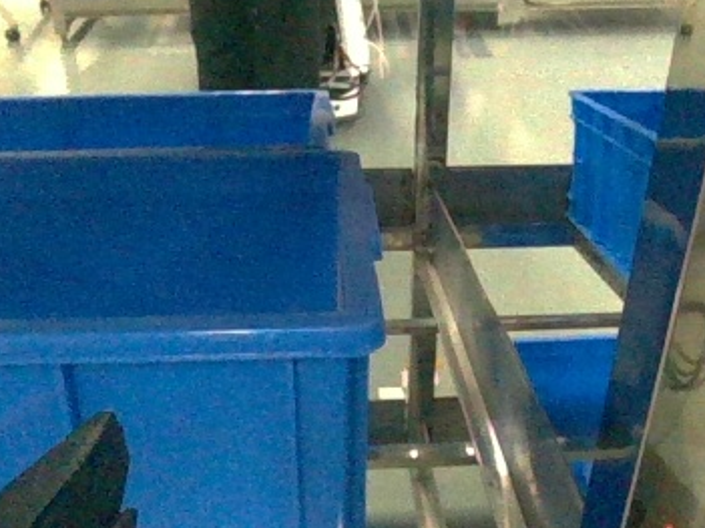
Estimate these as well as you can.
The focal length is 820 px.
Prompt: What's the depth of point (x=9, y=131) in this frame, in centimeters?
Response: 98.2 centimeters

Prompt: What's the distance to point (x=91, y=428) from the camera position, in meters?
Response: 0.096 meters

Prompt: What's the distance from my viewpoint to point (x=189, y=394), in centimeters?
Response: 37.1 centimeters

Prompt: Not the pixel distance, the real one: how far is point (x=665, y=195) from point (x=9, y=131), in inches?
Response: 35.5 inches

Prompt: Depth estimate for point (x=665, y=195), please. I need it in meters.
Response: 0.247 meters

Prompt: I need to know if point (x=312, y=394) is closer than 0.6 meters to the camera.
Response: yes

